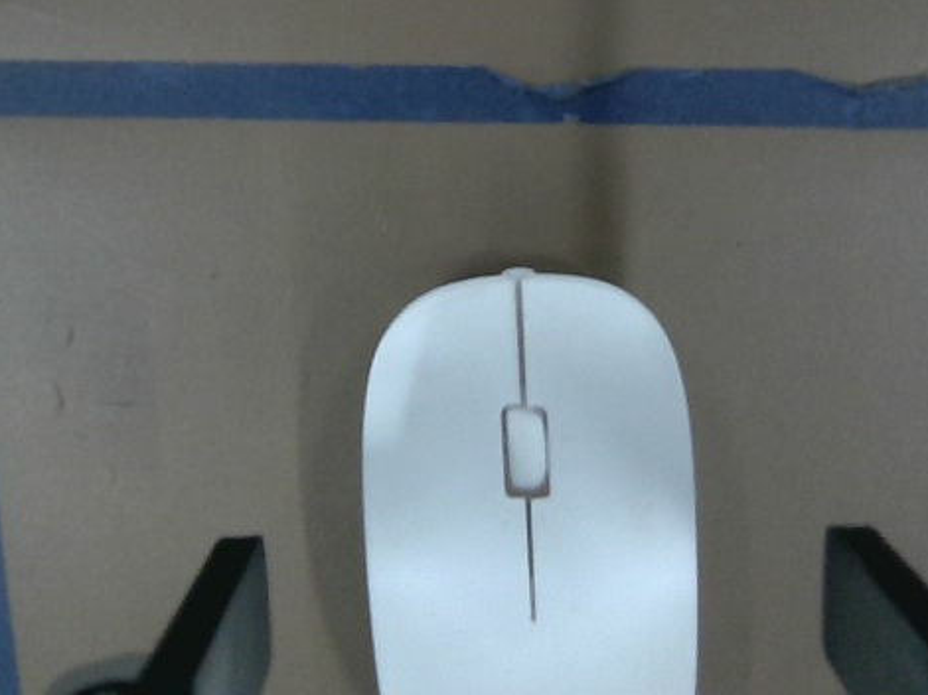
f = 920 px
Prompt: Work out how the tool tip must move in its own frame to touch the mouse at [528, 488]. (Unit: mm)
Response: The mouse at [528, 488] is 2 millimetres left, 13 millimetres up and 3 millimetres back.

